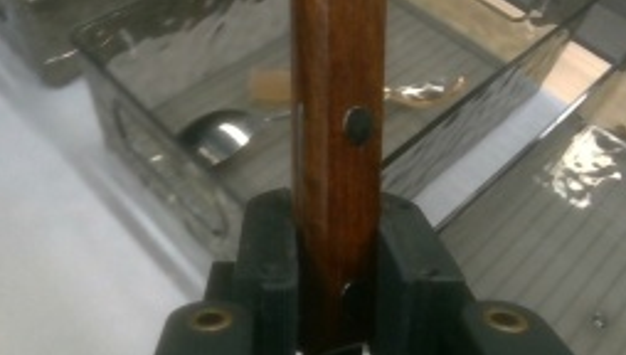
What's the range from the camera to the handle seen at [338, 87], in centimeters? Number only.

7

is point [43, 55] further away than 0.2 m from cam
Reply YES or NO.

YES

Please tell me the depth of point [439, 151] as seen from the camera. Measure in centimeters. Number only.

28

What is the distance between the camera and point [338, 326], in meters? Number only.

0.08

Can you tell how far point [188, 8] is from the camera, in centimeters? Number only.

30

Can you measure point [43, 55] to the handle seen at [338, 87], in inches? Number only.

12

